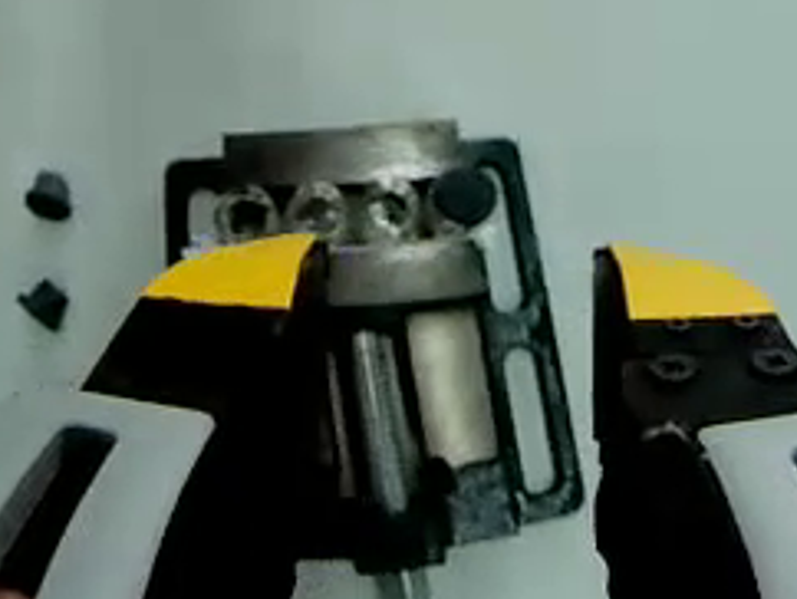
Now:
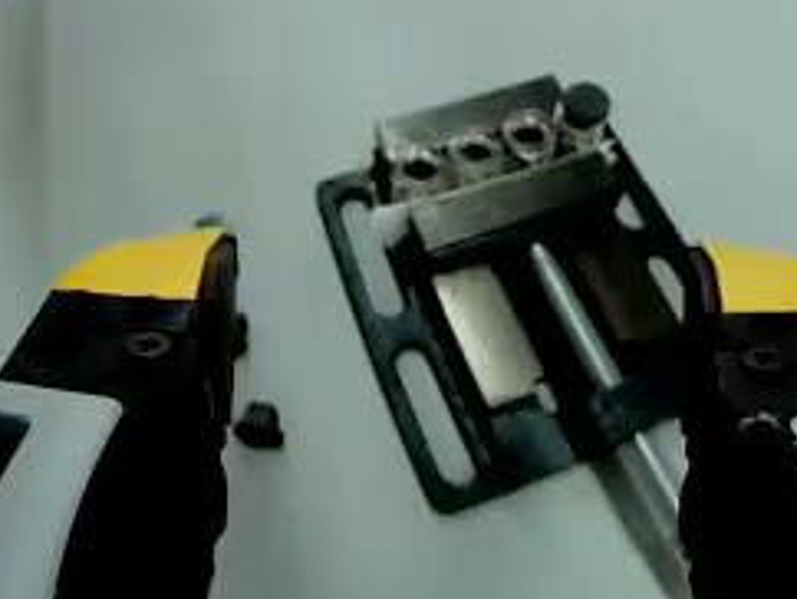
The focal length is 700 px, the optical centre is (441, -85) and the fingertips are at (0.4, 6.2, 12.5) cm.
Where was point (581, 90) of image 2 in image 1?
[470, 168]
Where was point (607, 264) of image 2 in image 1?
[448, 364]
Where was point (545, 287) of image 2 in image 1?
[360, 381]
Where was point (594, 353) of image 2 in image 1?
[388, 472]
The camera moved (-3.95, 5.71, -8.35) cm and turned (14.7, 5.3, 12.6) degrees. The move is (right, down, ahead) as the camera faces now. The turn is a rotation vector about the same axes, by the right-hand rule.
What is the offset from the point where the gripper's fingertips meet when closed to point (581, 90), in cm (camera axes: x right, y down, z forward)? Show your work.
Match in image 1: (470, 168)
Lens distortion: small
Without the rotation = (470, 168) rotated by (-14.7, -5.3, -12.6) degrees = (488, 387)
Shift in y = 387 − 90 = 297 px
Pixels from centre = 387 − (-85) = 472 px
Depth = (focal length × move down − pixels from centre × move ahead) ÷ shift = (700 × 5.71 − 472 × (-8.35)) ÷ 297 = (3997 − (-3941.2)) ÷ 297 = 7938.2 ÷ 297 = 26.7 cm
Right of the camera ≈ 5.5 cm
Down from the camera ≈ 6.9 cm
Offset = (right, down, depth) − fingertips = (5.5, 6.9, 26.7) − (0.4, 6.2, 12.5) = (5.1, 0.7, 14.2) cm
Between the fingers? no
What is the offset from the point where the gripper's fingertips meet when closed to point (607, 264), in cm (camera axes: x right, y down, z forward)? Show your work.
Match in image 1: (448, 364)
Lens distortion: too large to triangulate
Depth ≈ 23.4 cm
Right of the camera ≈ 6.2 cm
Down from the camera ≈ 13.1 cm
Offset = (right, down, depth) − fingertips = (6.2, 13.1, 23.4) − (0.4, 6.2, 12.5) = (5.8, 6.9, 10.9) cm
Between the fingers? no
